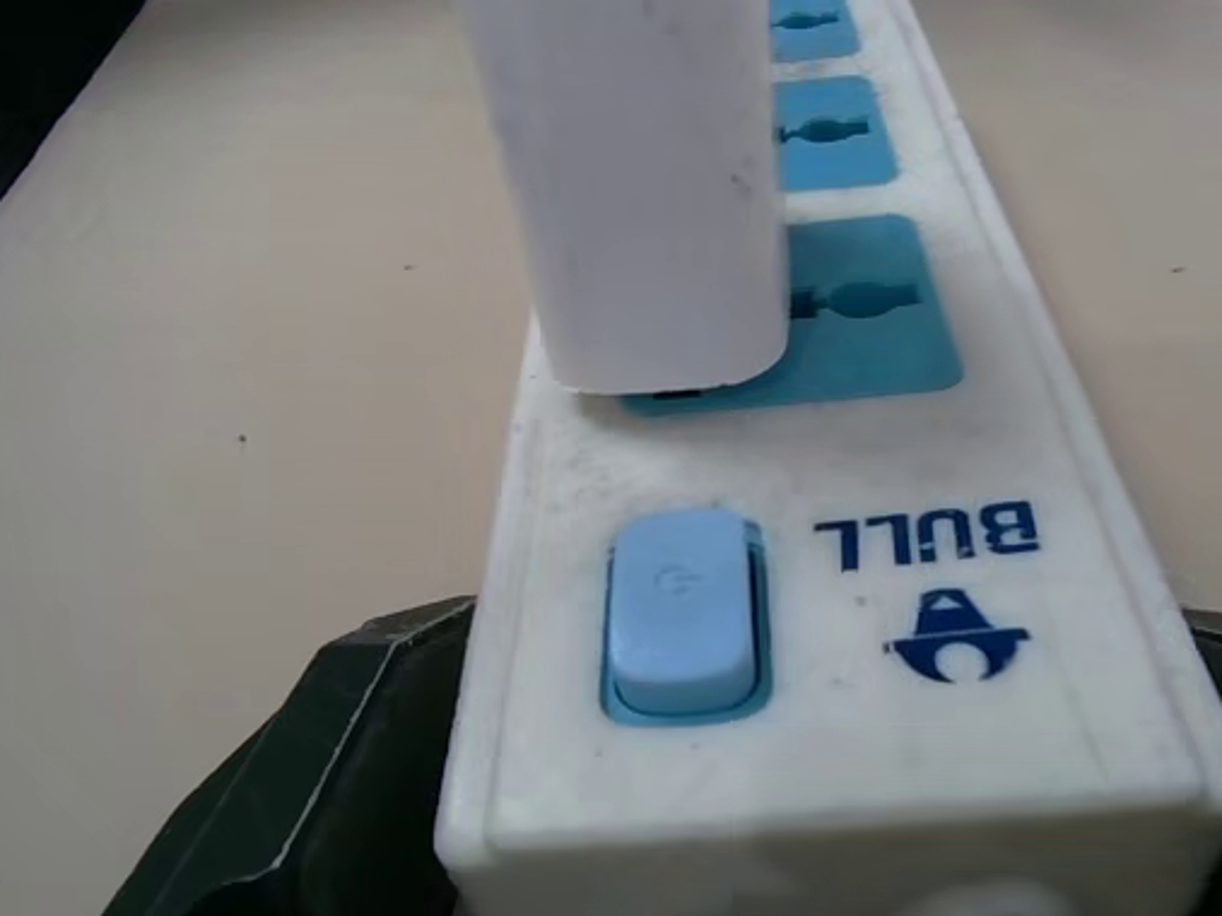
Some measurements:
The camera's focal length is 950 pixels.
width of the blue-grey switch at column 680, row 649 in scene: 1.1cm
